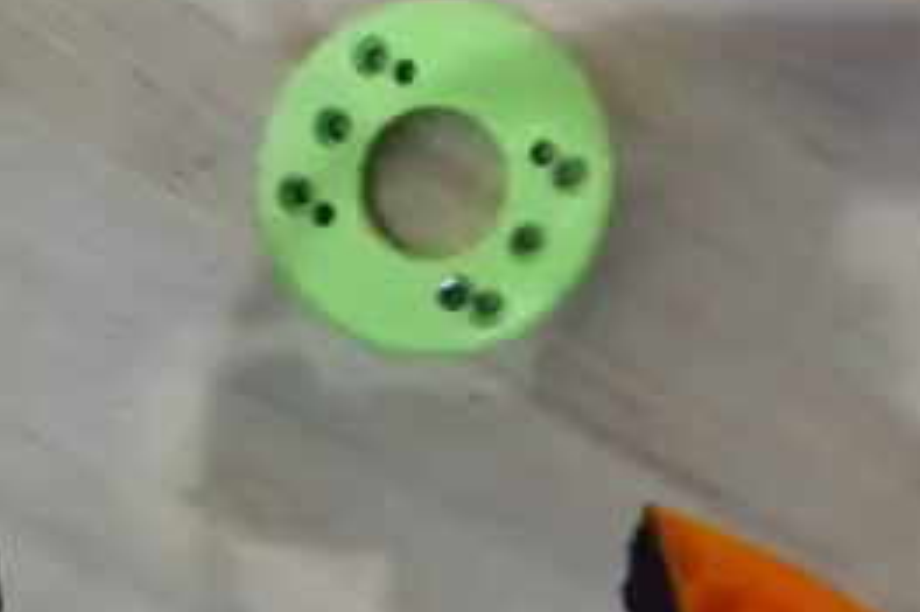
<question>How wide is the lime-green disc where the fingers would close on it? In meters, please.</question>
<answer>0.089 metres</answer>
